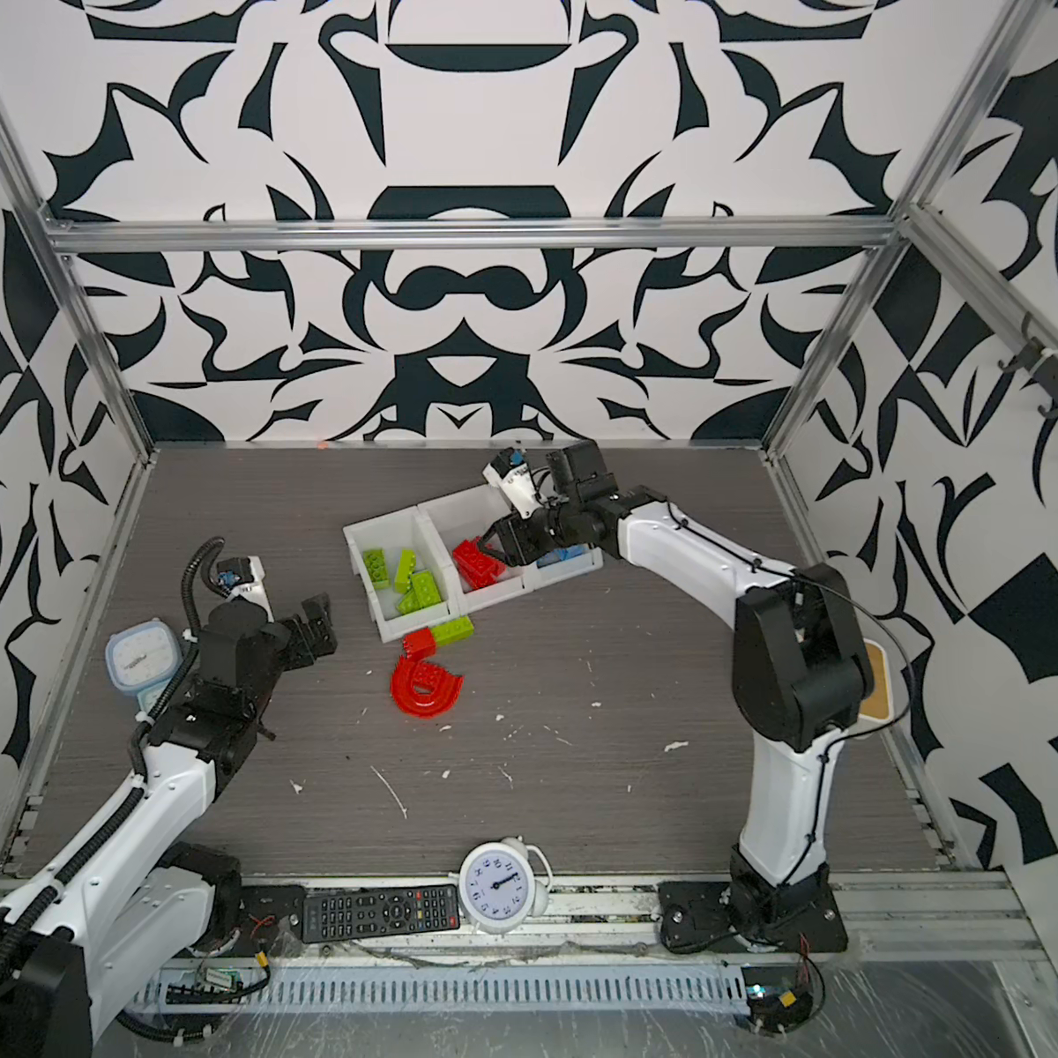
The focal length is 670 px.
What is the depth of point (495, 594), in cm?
99.3
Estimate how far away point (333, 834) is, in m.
0.819
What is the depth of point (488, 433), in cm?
127.2
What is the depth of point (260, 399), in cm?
120.9
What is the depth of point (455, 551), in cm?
103.3
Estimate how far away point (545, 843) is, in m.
0.809
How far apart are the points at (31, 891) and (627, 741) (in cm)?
69.3
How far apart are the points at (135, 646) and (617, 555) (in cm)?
67.0
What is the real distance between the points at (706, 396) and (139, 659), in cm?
103.5
